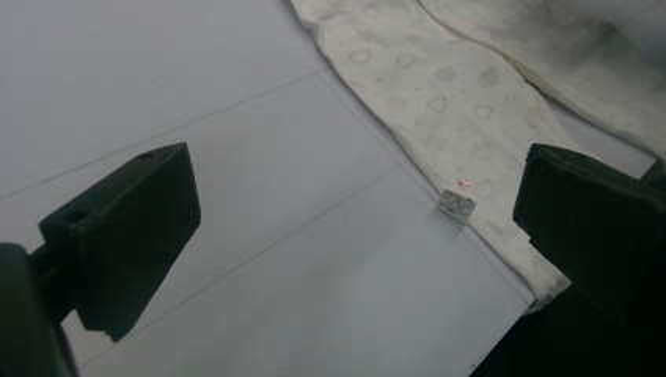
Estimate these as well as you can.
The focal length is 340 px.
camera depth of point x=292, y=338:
15.6 cm
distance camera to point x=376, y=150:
22.1 cm
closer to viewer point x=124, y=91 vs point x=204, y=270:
point x=204, y=270
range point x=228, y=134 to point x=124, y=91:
7.0 cm
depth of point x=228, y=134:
20.6 cm
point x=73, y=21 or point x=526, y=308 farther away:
point x=73, y=21
